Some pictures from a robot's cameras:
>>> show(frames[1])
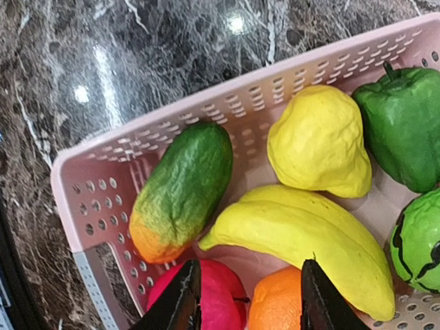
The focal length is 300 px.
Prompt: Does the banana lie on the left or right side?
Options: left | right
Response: right

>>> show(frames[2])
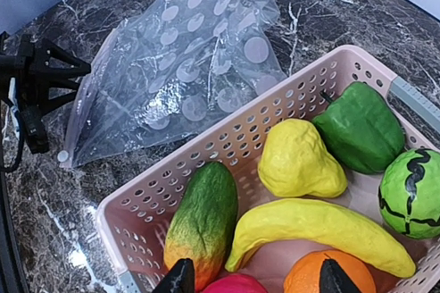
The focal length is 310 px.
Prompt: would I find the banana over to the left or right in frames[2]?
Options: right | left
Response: right

